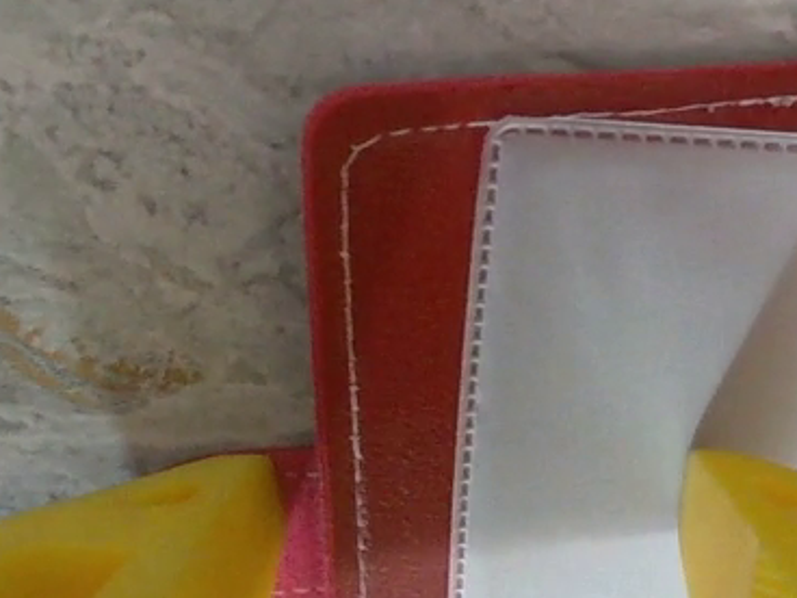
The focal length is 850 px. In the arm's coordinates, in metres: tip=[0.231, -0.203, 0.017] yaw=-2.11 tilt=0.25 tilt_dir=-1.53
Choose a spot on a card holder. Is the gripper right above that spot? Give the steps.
Card holder: at (748, 291)
Where the gripper would land: (465, 469)
Offset right in the image ≈ 0.033 m
Offset up in the image ≈ 0.020 m
Image right, in the arm's axes = (cos(yaw), sin(yaw)) = (cos(-2.11), sin(-2.11)) = (-0.513, -0.858)
Image up, in the arm's axes = (-sin(yaw), cos(yaw)) = (0.858, -0.513)
Move = offset right * image right + offset up * image up = 0.033 * (-0.513, -0.858) + 0.020 * (0.858, -0.513) = (0.000, -0.039) m
Target = tip + move = (0.231, -0.203) + (0.000, -0.039) = (0.231, -0.242) m
Length of the move = sqrt(0.000^2 + (-0.039)^2) = 0.039 m
Lined up (within 0.02 m)? 0.039 >= 0.02, so no
